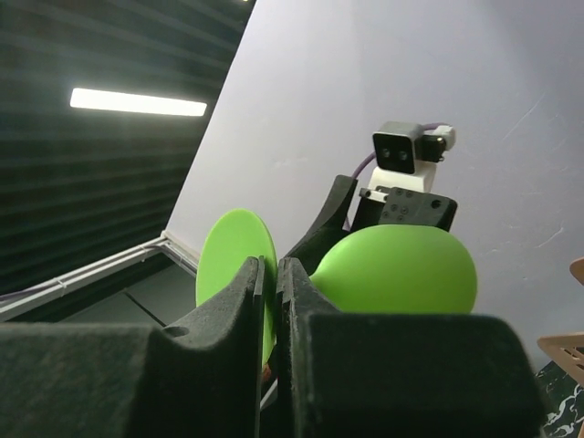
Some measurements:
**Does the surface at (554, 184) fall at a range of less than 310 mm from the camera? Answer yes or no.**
No

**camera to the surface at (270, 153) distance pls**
884 mm

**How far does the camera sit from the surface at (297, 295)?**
97 mm

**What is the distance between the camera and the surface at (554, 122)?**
648 mm

